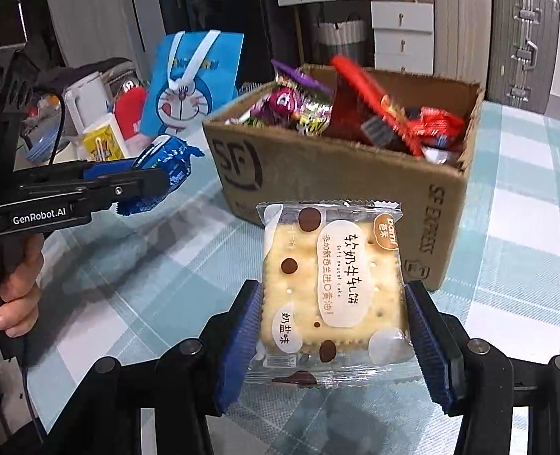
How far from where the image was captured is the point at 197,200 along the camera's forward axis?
1.113 ft

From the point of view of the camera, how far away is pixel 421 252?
17.5 cm

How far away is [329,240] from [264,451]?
131 millimetres

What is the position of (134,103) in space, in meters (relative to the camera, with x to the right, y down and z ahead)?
(-0.431, -0.342, 0.763)

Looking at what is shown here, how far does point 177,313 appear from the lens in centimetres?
23.3

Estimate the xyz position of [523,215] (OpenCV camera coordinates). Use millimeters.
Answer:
(225, -9, 221)

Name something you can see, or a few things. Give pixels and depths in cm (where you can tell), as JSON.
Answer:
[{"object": "open box", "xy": [344, 176], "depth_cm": 17.5}, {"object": "clear-wrapped cracker pack", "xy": [334, 282]}]

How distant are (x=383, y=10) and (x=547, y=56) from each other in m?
0.912

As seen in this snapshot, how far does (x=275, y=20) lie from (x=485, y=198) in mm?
2037

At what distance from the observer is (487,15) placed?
951 mm

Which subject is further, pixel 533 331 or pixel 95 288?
pixel 95 288

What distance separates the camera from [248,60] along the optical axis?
2.023m

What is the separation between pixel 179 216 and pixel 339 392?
9.53 inches

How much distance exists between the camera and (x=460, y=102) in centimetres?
22.4

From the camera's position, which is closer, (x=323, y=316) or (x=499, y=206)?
(x=323, y=316)

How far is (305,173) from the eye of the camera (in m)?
0.195

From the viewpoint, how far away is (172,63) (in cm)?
58.4

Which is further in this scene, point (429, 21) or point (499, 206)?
point (429, 21)
